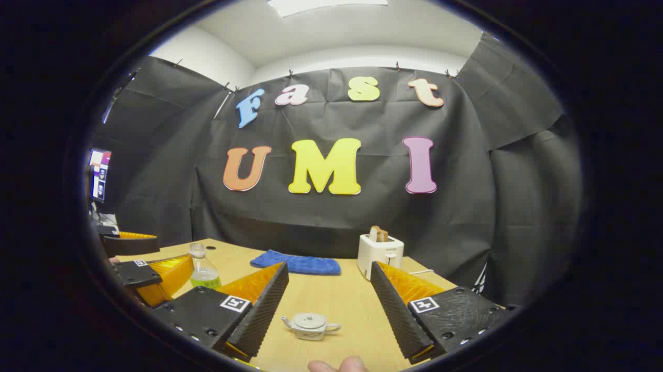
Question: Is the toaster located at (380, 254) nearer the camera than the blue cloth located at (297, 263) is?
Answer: Yep.

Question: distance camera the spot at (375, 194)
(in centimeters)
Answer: About 73.1 centimeters.

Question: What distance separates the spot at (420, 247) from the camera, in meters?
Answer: About 0.678 meters.

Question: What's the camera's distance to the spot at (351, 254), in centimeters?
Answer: About 72.2 centimeters.

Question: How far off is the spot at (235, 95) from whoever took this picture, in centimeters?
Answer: About 104.3 centimeters.

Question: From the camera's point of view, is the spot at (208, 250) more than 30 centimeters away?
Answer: Yep.

